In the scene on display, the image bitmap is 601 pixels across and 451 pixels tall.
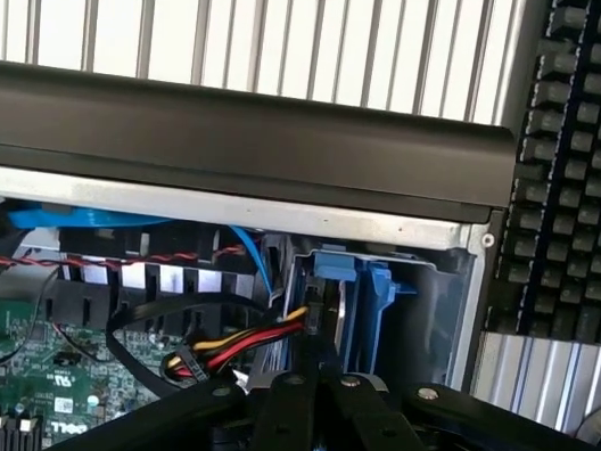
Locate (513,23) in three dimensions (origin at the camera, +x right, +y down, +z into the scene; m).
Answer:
(0.155, -0.147, 0.331)

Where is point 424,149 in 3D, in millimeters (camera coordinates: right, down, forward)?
(45, -28, 165)

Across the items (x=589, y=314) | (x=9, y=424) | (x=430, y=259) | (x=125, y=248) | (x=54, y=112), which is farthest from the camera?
(x=589, y=314)

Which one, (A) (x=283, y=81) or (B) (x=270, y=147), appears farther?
(A) (x=283, y=81)

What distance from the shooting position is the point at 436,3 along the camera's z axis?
0.33 m

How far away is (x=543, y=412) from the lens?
14.90 inches

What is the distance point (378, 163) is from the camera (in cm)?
16.3

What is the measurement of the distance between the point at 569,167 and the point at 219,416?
0.31 meters

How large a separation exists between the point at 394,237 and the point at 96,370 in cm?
26.3

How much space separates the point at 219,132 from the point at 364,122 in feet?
0.17

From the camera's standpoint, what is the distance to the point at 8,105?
151 mm

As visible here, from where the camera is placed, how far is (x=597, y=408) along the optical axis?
0.38 metres

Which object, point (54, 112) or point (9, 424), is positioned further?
point (9, 424)

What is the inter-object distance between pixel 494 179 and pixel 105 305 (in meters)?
0.20

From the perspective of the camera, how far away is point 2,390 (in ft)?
1.05

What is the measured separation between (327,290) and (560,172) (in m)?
0.22

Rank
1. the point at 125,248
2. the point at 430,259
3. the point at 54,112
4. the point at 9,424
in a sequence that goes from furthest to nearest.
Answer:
1. the point at 9,424
2. the point at 125,248
3. the point at 430,259
4. the point at 54,112

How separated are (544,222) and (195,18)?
28.7 centimetres

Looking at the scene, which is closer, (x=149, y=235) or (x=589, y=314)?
(x=149, y=235)

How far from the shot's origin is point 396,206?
0.17 metres

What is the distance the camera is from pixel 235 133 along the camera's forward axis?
0.517 feet

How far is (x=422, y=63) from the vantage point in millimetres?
333

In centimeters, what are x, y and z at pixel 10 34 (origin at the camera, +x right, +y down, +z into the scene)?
(-20.8, -13.7, 30.9)
